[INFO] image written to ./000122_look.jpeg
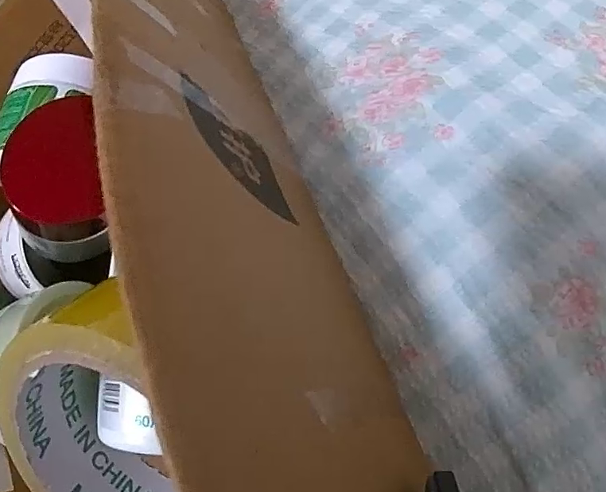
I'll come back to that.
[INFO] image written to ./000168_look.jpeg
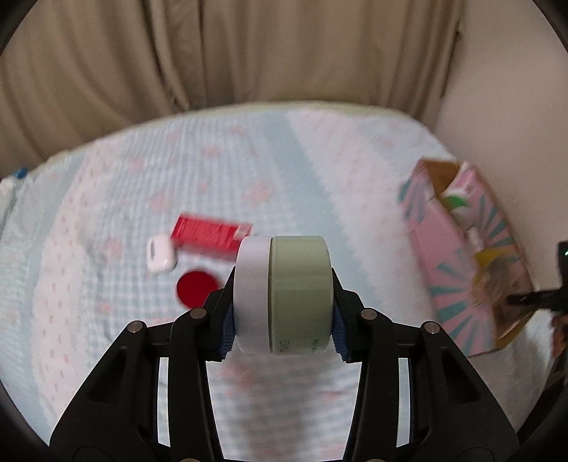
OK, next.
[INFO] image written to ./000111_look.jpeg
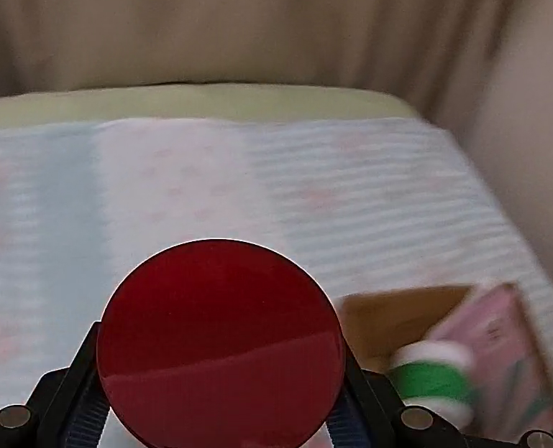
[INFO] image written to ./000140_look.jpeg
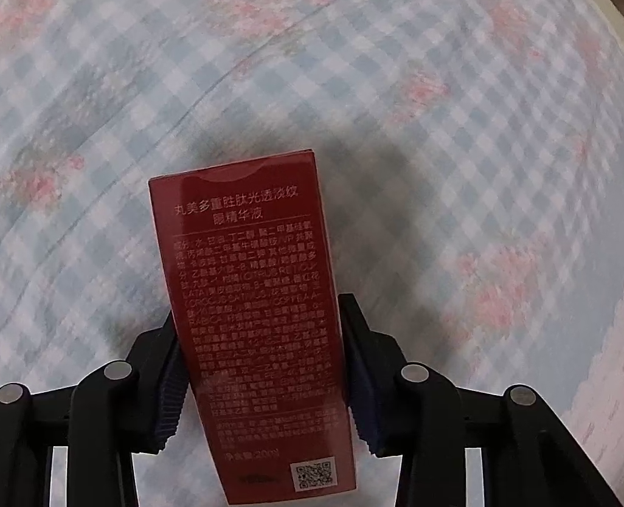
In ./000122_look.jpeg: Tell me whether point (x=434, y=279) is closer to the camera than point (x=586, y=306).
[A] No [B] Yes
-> A
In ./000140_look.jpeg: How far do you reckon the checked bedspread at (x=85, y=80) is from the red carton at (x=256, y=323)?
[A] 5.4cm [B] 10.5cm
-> B
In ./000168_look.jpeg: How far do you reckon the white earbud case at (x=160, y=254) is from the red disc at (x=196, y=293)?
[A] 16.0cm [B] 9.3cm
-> B
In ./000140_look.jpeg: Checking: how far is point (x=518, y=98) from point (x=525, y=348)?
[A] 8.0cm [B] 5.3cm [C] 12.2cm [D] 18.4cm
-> C
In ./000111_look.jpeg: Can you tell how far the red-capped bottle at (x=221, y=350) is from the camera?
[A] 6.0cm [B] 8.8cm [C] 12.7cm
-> B
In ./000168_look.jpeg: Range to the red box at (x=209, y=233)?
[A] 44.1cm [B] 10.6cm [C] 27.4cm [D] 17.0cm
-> C
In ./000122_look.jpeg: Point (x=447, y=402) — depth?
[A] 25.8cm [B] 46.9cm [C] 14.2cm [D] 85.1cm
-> A
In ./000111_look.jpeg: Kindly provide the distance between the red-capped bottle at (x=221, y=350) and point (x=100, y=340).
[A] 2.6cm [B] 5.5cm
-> A
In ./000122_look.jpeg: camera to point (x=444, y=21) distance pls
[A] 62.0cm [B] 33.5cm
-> B
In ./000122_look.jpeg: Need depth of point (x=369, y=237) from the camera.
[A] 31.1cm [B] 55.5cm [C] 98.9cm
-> A
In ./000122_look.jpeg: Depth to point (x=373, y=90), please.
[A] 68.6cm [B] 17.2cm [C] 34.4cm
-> C
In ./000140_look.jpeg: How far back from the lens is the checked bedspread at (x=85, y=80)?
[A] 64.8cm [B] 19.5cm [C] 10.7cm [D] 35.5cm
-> C
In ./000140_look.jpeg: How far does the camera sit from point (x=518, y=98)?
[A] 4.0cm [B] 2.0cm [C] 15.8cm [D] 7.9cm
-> C
